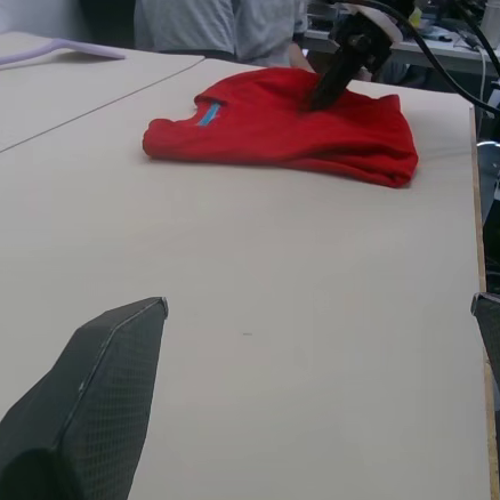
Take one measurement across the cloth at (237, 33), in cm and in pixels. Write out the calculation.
Physical size ≈ 37.0 cm
Opposite edges: (135, 33), (304, 33)
Size in the image = 304 - 135 = 169 px
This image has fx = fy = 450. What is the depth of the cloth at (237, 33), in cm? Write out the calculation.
Distance = focal length · physical size / size in the image = 450 · 37.0 / 169 = 98.5 cm
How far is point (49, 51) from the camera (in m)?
0.671
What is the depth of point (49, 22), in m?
0.870
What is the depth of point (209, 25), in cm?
92.7
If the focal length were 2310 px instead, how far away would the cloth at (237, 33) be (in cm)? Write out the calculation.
Distance = focal length · physical size / size in the image = 2310 · 37.0 / 169 = 505.7 cm
